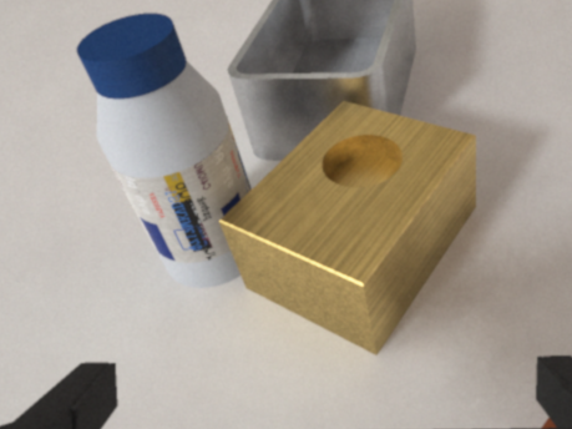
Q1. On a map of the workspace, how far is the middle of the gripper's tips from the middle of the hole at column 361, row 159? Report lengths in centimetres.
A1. 9.4

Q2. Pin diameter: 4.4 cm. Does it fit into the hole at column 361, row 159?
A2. no

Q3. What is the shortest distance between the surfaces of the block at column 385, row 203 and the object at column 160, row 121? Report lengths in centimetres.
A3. 0.5

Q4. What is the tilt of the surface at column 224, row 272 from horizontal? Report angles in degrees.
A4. 90

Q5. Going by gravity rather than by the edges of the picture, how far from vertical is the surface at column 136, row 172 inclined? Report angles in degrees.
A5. 0

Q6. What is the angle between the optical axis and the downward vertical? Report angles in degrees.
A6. 47

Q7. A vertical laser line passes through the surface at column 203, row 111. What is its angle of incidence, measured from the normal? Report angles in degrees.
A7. 66

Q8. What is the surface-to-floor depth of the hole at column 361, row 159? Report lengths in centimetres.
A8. 1.0

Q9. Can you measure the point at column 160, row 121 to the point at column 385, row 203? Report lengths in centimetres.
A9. 7.6

